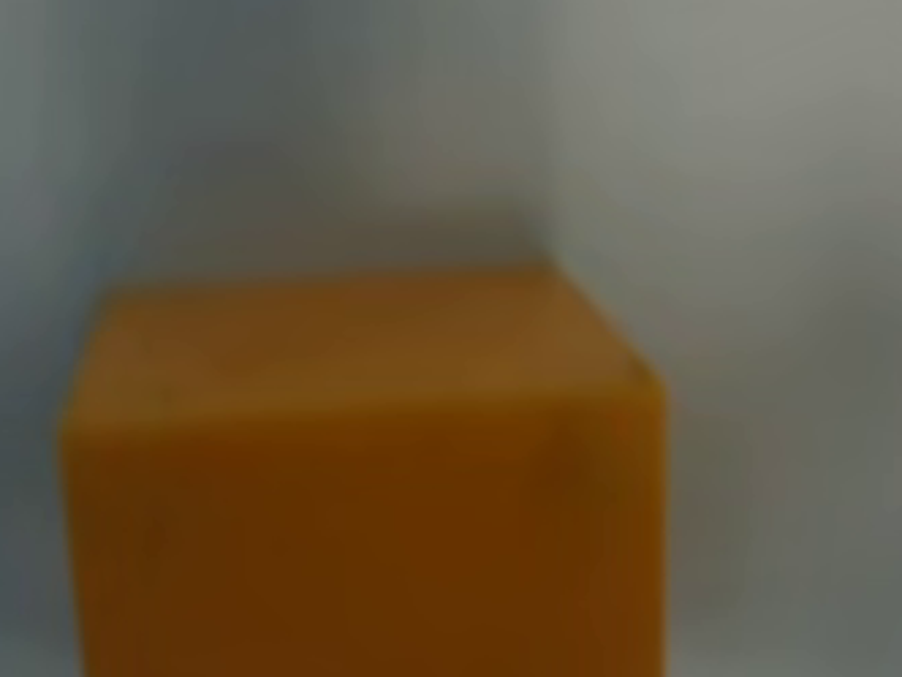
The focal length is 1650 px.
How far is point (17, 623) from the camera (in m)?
0.169
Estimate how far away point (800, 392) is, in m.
0.166
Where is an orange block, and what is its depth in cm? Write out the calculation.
Position in the image: (365, 501)
Edges: (83, 630), (662, 579)
Size in the image = √((662 − 83)² + (630 − 579)²) = 581 px
True size ≈ 4.3 cm
Depth = focal length × true size ÷ size in the image = 1650 × 4.3 ÷ 581 = 12.2 cm
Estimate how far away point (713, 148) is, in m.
0.159
